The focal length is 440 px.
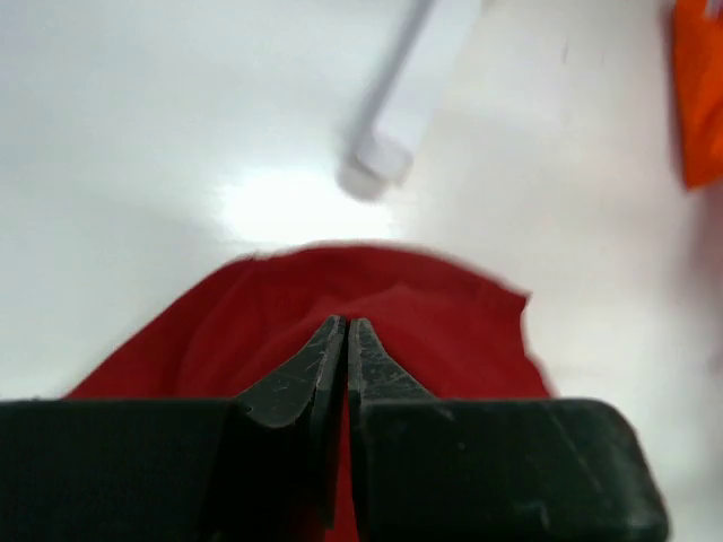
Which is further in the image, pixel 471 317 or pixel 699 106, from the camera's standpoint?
pixel 699 106

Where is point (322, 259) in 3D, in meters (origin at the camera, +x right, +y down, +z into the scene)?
(-0.023, -0.010, 0.237)

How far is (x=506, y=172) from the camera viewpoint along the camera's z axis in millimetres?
307

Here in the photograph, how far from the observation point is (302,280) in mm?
232

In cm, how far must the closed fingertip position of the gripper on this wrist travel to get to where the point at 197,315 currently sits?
9.5

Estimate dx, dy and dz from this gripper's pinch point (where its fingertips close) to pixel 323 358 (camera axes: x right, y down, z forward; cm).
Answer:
(-0.4, 0.3, -4.6)

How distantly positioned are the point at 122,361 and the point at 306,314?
87 millimetres

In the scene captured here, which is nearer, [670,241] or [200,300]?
[200,300]

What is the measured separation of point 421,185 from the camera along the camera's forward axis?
0.278 m

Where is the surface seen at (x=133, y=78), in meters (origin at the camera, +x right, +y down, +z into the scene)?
(-0.114, -0.098, 0.216)

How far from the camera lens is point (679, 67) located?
38.7 cm

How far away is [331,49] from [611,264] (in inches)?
10.22

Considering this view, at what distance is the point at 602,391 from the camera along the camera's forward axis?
325 millimetres

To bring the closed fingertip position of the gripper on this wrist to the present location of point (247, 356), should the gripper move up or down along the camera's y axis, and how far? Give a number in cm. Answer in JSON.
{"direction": "down", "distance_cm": 2.1}

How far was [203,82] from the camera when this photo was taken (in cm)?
22.9

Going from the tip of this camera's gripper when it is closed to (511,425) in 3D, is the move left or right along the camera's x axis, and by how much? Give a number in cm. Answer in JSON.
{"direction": "right", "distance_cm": 1.7}

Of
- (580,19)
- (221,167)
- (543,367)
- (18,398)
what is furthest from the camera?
(580,19)

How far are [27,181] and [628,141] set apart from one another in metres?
0.412

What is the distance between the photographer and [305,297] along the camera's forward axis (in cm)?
23.2

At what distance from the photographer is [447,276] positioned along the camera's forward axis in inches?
10.56

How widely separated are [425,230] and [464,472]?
250 mm

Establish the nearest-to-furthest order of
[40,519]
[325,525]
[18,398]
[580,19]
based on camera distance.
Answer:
[40,519] → [325,525] → [18,398] → [580,19]

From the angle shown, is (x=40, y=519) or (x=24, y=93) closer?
(x=40, y=519)

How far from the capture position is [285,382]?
0.292ft

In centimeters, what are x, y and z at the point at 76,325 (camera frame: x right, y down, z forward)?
(-12.9, 2.2, 19.6)

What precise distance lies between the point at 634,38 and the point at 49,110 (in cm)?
43.9

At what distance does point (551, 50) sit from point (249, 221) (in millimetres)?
272
